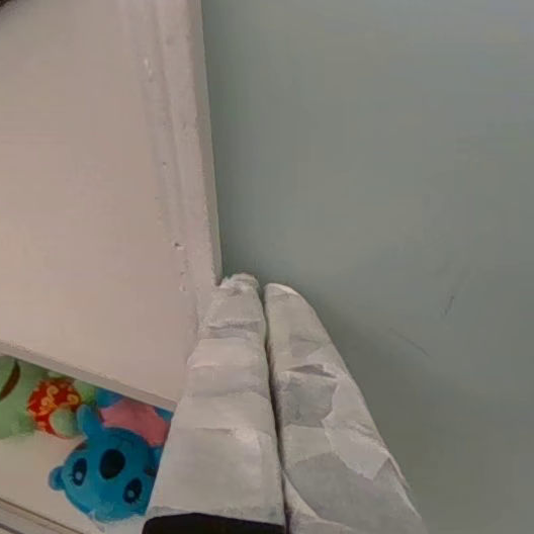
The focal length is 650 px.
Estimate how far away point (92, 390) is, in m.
0.90
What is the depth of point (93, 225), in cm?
49.5
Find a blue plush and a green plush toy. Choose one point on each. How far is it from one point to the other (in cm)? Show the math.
Blue plush: at (107, 471), depth ~ 81.4 cm
Green plush toy: at (21, 401), depth ~ 88.3 cm
Offset across the image ~ 15.1 cm
Depth offset = 88.3 - 81.4 = 6.9 cm
Straight-line distance = sqrt(offset across the image**2 + depth offset**2) = sqrt(15.1**2 + 6.9**2) = 16.6 cm
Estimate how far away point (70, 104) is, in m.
0.59
